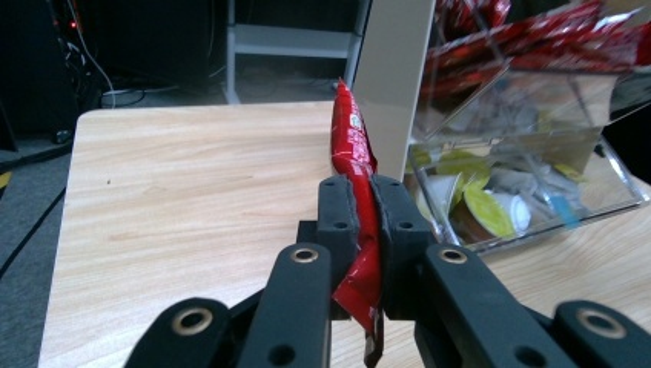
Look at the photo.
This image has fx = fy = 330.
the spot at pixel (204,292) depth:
26.7 centimeters
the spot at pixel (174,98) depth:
178.8 centimeters
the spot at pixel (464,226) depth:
25.9 centimeters
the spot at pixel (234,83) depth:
186.7 centimeters
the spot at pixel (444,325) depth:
6.1 centimeters
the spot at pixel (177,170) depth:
37.1 centimeters
